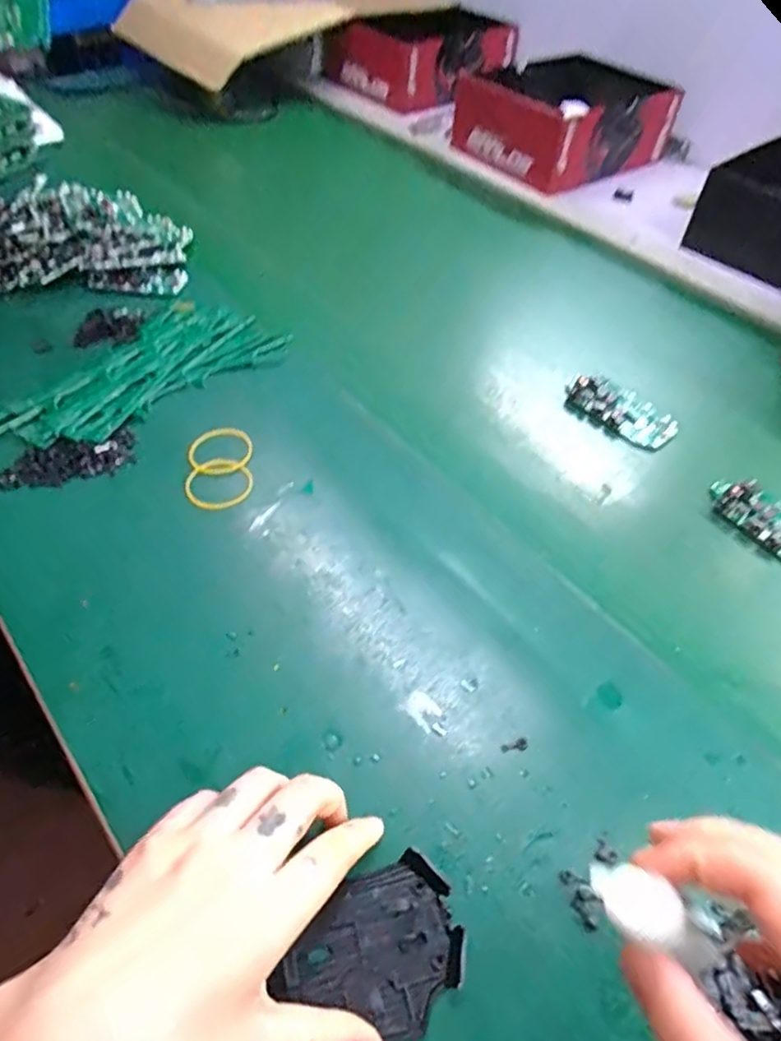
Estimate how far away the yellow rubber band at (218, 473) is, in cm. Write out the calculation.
Edge pixels: (183, 485), (253, 485)
True span ~ 5.1 cm
Apparent span = 253 - 183 = 70 px
Focal length ~ 640 px
Distance = focal length * true span / apparent span = 640 * 5.1 / 70 = 46.6 cm
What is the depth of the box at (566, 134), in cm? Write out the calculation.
Edge pixels: (455, 87), (661, 154)
True span ~ 28.9 cm
Apparent span = sqrt((661 - 455)**2 + (154 - 87)**2) = 217 px
Distance = focal length * true span / apparent span = 640 * 28.9 / 217 = 85.2 cm
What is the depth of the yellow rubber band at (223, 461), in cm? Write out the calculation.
Edge pixels: (188, 451), (253, 451)
True span ~ 5.0 cm
Apparent span = 253 - 188 = 65 px
Distance = focal length * true span / apparent span = 640 * 5.0 / 65 = 49.2 cm
